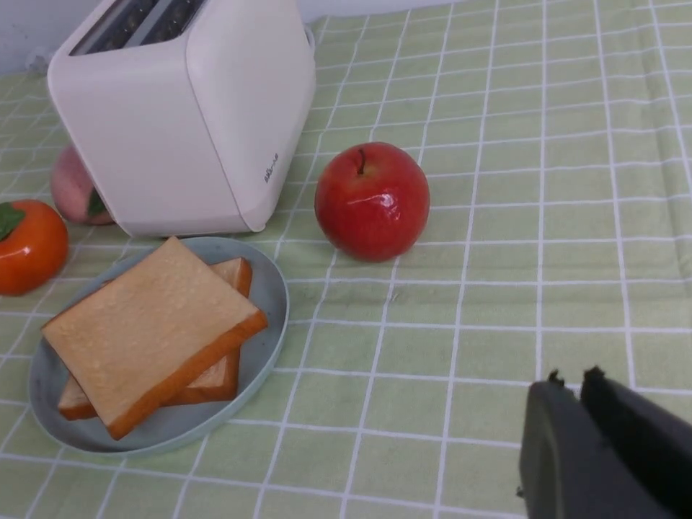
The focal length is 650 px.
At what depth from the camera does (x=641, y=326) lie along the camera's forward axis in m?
0.38

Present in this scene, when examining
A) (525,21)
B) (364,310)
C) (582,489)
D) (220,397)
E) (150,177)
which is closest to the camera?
(582,489)

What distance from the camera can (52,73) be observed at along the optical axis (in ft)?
1.44

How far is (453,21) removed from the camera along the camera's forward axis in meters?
0.69

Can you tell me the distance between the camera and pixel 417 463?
0.35 m

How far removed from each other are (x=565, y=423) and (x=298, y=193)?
46.5 cm

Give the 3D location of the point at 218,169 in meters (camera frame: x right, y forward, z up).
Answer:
(-0.090, 0.456, 0.064)

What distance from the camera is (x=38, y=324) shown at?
1.684 feet

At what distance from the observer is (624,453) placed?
92 mm

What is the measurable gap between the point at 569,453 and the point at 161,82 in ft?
1.26

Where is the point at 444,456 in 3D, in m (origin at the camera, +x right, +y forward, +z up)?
(0.052, 0.351, -0.105)

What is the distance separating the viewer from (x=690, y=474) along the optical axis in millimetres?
85

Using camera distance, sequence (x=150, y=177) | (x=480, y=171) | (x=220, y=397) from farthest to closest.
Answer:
(x=480, y=171), (x=150, y=177), (x=220, y=397)

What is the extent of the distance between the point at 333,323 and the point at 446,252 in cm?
9.4

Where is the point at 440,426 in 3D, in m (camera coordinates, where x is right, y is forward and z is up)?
(0.052, 0.364, -0.093)

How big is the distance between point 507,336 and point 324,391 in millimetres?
115

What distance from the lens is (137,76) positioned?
1.373ft

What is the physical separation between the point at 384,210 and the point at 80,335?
22.2 centimetres

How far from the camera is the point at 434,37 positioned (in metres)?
0.68

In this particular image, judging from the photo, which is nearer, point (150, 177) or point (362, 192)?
point (362, 192)

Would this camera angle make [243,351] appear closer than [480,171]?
Yes

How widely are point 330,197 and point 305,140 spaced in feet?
0.60
